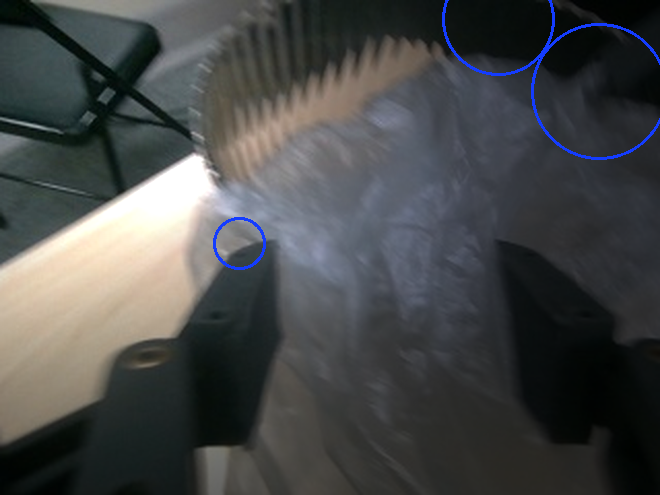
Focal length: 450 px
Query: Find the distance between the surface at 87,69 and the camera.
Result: Depth: 84.5 cm.
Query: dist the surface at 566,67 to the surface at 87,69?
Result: approx 87.4 cm
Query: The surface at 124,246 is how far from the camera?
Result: Somewhere near 43.9 cm.
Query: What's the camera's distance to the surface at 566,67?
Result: 23.8 cm, roughly.
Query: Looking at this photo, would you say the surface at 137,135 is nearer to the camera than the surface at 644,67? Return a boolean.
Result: False
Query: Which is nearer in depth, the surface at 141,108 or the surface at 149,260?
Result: Should be the surface at 149,260.
